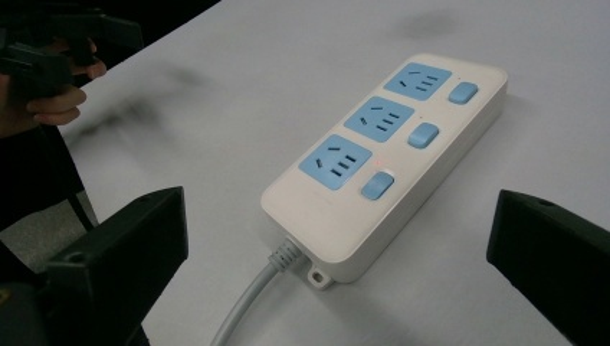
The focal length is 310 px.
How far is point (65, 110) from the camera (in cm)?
31.9
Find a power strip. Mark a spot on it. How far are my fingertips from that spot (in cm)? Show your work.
Where the fingertips would meet: at (329, 191), depth ≈ 11.2 cm
Power strip: at (344, 199), depth ≈ 16.9 cm
Ahead = object depth − fingertip depth = 16.9 − 11.2 = 5.7 cm
Right of the fingertips ≈ 1.3 cm
Down from the fingertips ≈ 0.8 cm
Total distance = √(ahead² + right² + down²) = √(5.7² + 1.3² + 0.8²) = 5.9 cm
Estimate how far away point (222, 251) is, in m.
0.21
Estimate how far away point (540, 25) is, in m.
0.25
